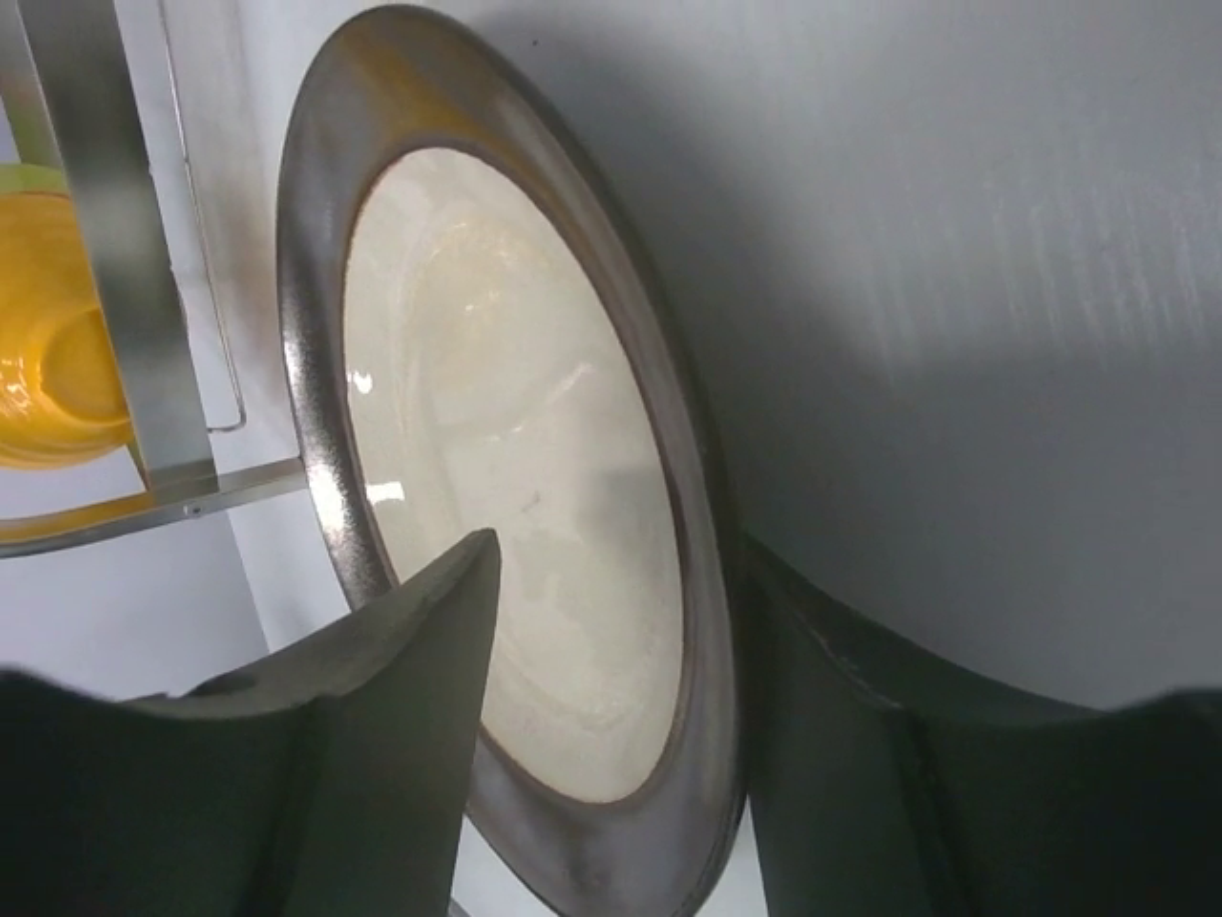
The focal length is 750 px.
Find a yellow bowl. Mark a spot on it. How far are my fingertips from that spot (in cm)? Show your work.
Where the fingertips would meet: at (606, 556), depth ~ 14.9 cm
Yellow bowl: at (62, 392), depth ~ 30.7 cm
Forward = object depth - fingertip depth = 30.7 - 14.9 = 15.8 cm
Right of the fingertips ~ -22.9 cm
Down from the fingertips ~ -4.9 cm
Straight-line distance = sqrt(forward**2 + right**2 + down**2) = sqrt(15.8**2 + (-22.9)**2 + (-4.9)**2) = 28.2 cm
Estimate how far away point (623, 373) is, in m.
0.142
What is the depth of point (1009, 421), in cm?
10.0
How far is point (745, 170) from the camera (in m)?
0.124
